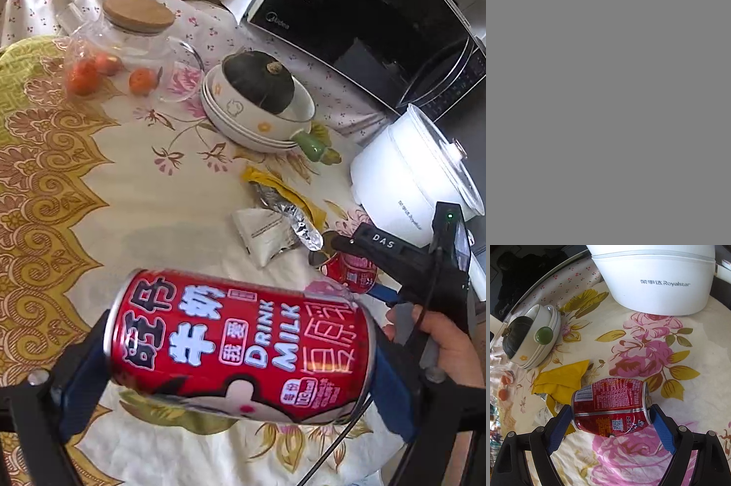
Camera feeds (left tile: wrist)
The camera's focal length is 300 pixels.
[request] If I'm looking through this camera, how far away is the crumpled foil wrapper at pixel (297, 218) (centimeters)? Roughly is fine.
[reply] Depth: 34 cm.
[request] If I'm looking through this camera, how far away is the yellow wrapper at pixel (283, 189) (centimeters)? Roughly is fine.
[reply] Depth: 36 cm.
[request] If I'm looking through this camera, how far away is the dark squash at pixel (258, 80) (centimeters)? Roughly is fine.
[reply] Depth: 34 cm.
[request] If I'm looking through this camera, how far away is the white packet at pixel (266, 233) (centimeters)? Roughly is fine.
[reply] Depth: 33 cm.
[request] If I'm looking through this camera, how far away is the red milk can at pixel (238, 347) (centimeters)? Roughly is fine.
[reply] Depth: 9 cm.
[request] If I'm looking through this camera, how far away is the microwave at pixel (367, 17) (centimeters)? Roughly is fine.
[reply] Depth: 34 cm.
